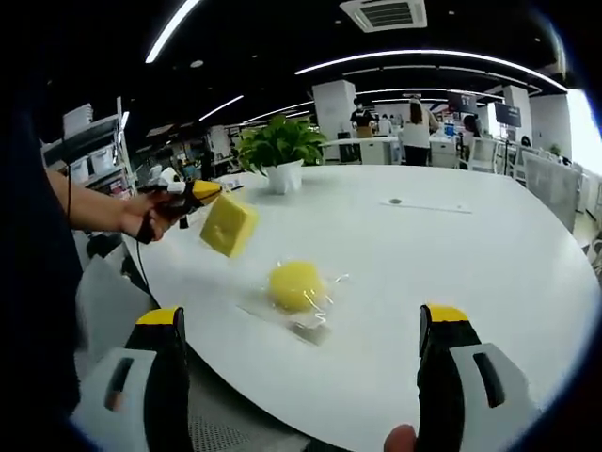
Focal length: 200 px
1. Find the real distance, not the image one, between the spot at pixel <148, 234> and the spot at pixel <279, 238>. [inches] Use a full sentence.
Taking depth into account, the spot at pixel <148, 234> and the spot at pixel <279, 238> are 12.1 inches apart.
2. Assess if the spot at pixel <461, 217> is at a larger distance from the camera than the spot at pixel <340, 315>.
yes
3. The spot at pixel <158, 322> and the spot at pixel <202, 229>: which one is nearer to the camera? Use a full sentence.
Between the spot at pixel <158, 322> and the spot at pixel <202, 229>, the one closer to the camera is the spot at pixel <158, 322>.
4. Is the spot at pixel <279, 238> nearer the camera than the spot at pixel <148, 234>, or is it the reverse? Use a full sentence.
Of the spot at pixel <279, 238> and the spot at pixel <148, 234>, the lower depth value goes to the spot at pixel <148, 234>.
